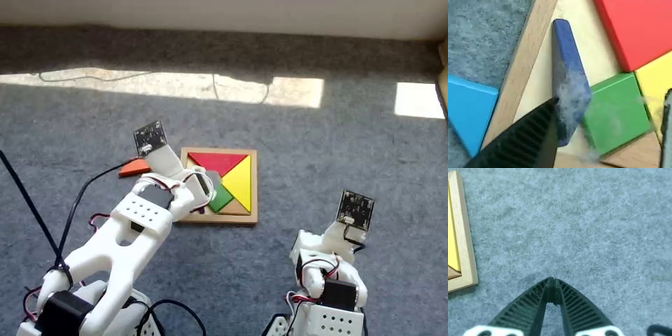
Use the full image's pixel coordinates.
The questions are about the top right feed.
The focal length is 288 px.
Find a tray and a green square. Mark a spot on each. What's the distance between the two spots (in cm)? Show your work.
Tray: at (537, 11), depth ≈ 14.0 cm
Green square: at (616, 111), depth ≈ 15.6 cm
Gap in the image plane ≈ 6.5 cm
Depth gap = 15.6 - 14.0 = 1.6 cm
Total distance = sqrt(gap in the image plane^2 + depth gap^2) = sqrt(6.5^2 + 1.6^2) = 6.7 cm
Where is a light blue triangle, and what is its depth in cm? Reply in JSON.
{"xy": [463, 101], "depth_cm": 13.0}
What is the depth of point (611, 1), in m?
0.153
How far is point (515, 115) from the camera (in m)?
0.144
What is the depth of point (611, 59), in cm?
16.2
